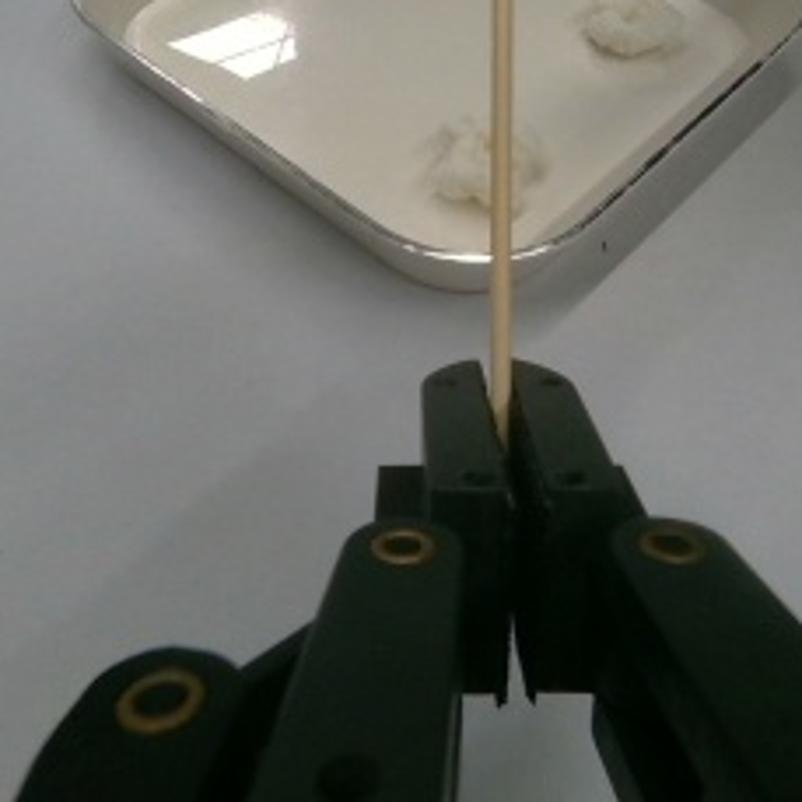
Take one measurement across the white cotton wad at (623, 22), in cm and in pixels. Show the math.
Actual size ≈ 2.7 cm
Opposite edges: (586, 22), (684, 22)
Size in the image = 684 − 586 = 98 px
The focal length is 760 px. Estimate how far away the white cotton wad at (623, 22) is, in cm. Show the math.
Distance = focal length × actual size / size in the image = 760 × 2.7 / 98 = 20.9 cm
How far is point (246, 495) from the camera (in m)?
0.138
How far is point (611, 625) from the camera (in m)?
0.065
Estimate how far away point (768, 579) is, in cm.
13.4
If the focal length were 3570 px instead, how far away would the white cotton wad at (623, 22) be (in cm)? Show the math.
Distance = focal length × actual size / size in the image = 3570 × 2.7 / 98 = 98.4 cm
